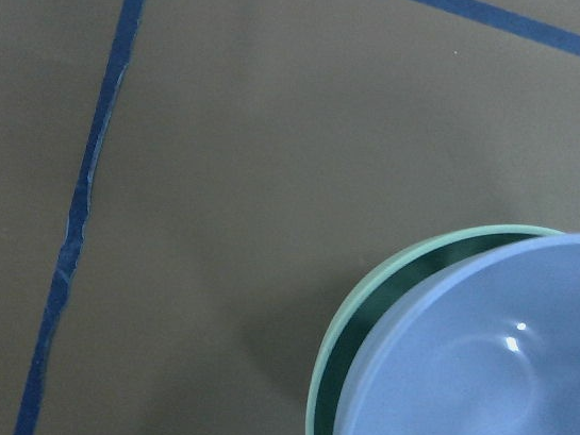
**Question:** If I'm looking through this camera, how far away is the point at x=65, y=215 (cm)?
**Answer:** I'd estimate 21.9 cm.

**Question:** Could you estimate how far the point at x=384, y=274 is from the camera (cm)?
**Answer:** About 20.0 cm.

**Question:** I want to know how far the point at x=98, y=7 is from the camera. Use cm.
**Answer:** Somewhere near 21.1 cm.

**Question:** The point at x=26, y=350 — depth (cm)?
**Answer:** Estimated at 22.2 cm.

**Question:** Taking depth into account, what's the distance between the point at x=65, y=215 and the point at x=16, y=136 (cm)?
**Answer:** Roughly 3.9 cm.

**Question:** depth from camera for the point at x=6, y=180
Use cm.
**Answer:** Looks like 21.6 cm.

**Question:** What's the z-distance of the point at x=16, y=136 from the camera (cm)?
**Answer:** Roughly 21.5 cm.

**Question:** Distance between the point at x=128, y=44 and the point at x=26, y=350 please
Use cm.
**Answer:** It's about 14.3 cm.

